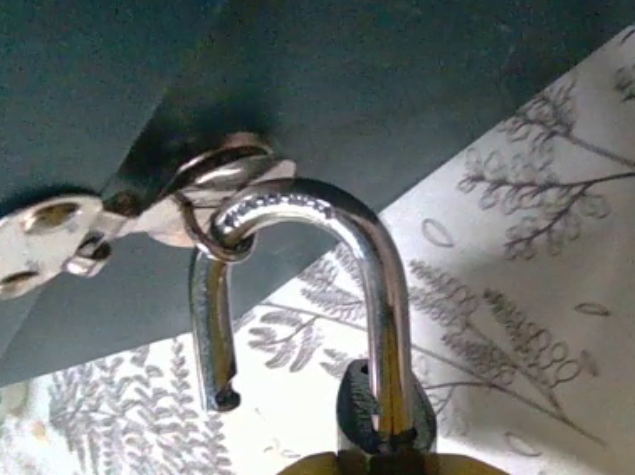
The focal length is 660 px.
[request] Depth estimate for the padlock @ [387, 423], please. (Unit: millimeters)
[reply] 79
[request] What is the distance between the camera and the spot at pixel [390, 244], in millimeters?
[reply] 76
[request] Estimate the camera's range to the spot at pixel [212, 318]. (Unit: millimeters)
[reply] 86
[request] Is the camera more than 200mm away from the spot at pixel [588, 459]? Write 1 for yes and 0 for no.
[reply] 0
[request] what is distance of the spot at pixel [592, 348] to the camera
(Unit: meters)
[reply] 0.090
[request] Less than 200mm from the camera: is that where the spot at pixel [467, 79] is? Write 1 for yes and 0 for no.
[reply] 1
